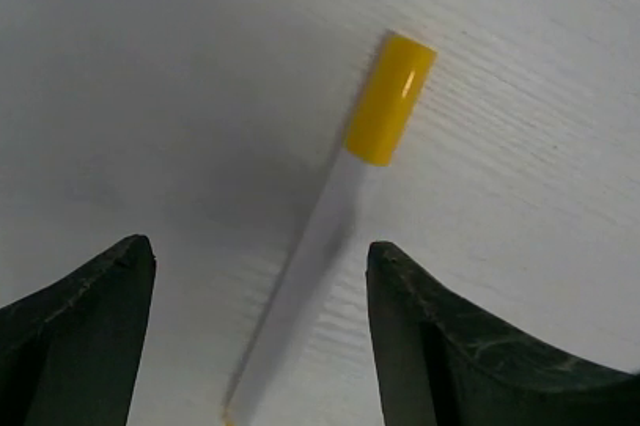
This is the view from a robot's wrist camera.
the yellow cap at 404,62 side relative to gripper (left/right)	right
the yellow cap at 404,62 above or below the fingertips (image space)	above
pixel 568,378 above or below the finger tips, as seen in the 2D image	below
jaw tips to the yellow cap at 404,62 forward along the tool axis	0.034 metres
